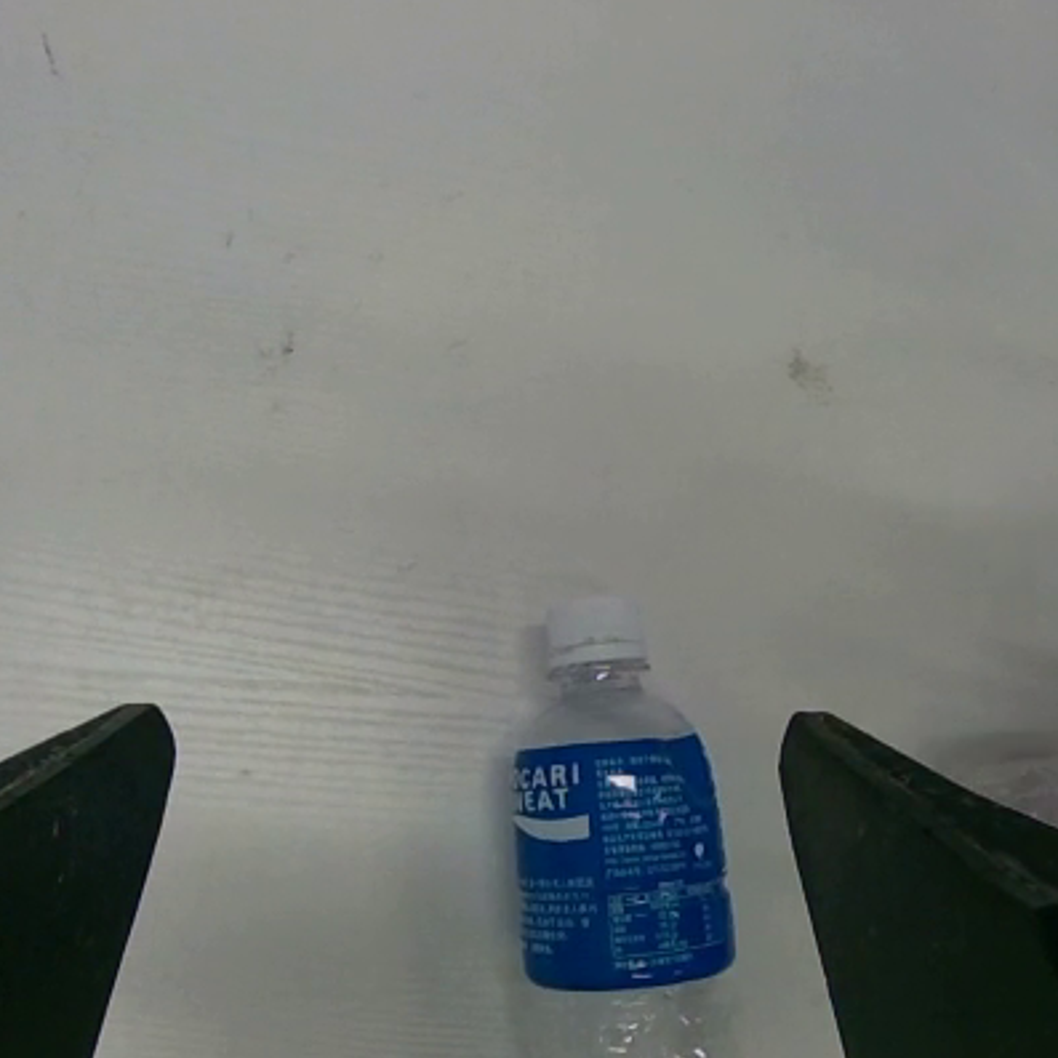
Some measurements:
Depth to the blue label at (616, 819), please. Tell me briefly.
Close to 28.9cm.

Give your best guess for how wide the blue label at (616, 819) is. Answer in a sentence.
I'd estimate 5.9cm.

